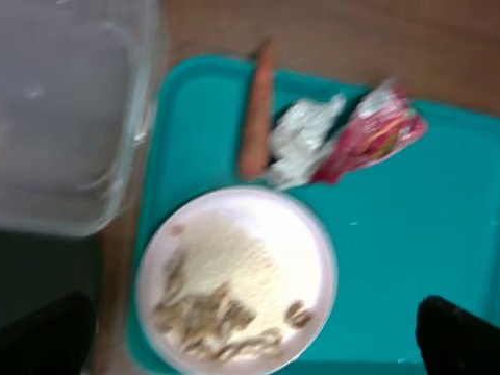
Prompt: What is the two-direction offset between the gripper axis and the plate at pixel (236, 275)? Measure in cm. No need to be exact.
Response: left by 2 cm, then down by 15 cm

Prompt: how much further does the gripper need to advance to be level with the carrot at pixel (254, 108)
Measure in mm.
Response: approximately 230 mm

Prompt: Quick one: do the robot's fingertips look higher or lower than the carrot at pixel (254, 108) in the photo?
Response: lower

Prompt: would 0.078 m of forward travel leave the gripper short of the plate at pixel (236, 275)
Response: yes

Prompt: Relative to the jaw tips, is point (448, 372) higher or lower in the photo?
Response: lower

